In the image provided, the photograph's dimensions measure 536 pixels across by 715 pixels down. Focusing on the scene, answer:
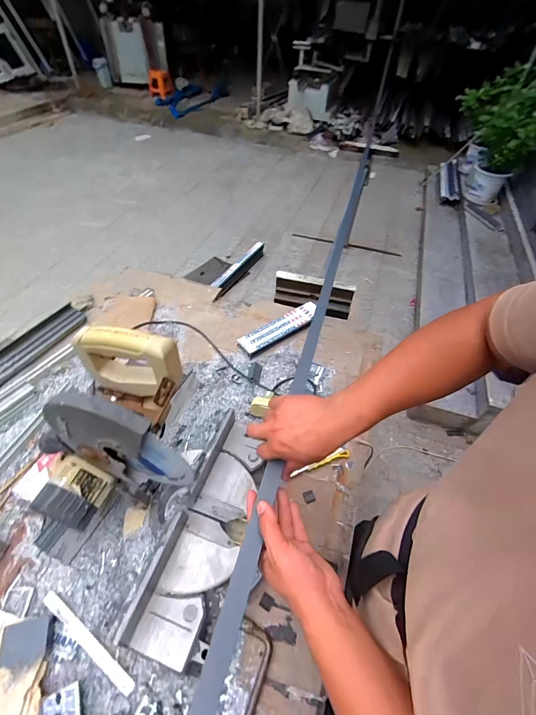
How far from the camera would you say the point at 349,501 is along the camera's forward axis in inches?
32.21

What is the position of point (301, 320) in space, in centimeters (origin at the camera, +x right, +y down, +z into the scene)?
(11.7, -13.0, 116.4)

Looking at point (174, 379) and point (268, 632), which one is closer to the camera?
point (174, 379)

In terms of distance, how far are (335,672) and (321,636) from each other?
0.030m

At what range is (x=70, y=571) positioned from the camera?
2.278 ft

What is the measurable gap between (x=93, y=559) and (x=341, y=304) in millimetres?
1070

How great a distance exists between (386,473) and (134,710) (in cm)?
129.2

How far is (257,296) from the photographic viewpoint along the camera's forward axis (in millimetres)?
2408

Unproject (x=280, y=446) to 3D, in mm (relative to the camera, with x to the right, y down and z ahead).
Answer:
(18, 129, 484)

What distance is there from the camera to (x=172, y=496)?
728 mm

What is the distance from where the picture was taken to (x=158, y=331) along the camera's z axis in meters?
1.143

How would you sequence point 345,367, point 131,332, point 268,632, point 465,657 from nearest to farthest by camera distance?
point 465,657
point 131,332
point 268,632
point 345,367

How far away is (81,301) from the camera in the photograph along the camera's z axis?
1.187 meters

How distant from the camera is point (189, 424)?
908mm

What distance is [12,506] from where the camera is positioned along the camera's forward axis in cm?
76.4

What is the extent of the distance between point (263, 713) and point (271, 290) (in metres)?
2.209

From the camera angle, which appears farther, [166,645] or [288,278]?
[288,278]

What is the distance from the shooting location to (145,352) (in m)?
0.466

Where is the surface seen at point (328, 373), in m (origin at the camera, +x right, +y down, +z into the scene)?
(0.190, 0.051, 1.056)

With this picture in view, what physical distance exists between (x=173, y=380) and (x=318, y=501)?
527mm

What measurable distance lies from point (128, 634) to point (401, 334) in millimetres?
2087

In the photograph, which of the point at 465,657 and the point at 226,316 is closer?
the point at 465,657

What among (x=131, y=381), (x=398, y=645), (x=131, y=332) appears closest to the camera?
(x=398, y=645)
